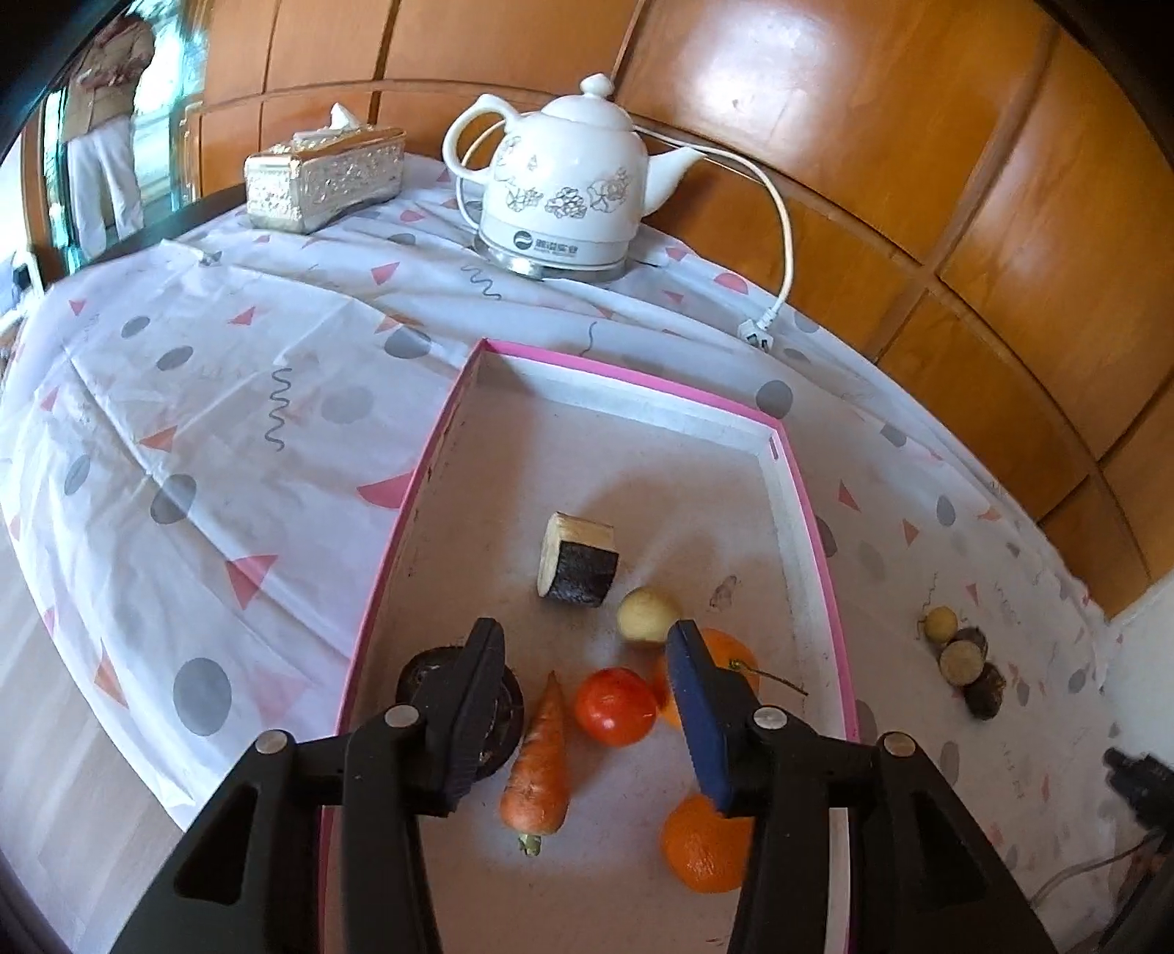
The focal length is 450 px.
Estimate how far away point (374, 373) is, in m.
0.237
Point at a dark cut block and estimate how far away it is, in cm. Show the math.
Location: (579, 561)
Edge pixels: (569, 603), (586, 520)
Span in the image = √((586 − 569)² + (603 − 520)²) = 85 px
True span ≈ 3.2 cm
Distance from the camera = focal length × true span ÷ span in the image = 450 × 3.2 ÷ 85 = 16.9 cm
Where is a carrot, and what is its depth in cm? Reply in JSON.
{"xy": [539, 764], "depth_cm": 12.6}
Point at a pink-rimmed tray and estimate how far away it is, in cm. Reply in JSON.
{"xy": [608, 374], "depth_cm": 24.4}
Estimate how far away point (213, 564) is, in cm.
14.4
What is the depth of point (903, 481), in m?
0.330
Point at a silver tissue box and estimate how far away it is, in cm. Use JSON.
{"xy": [322, 180], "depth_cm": 30.9}
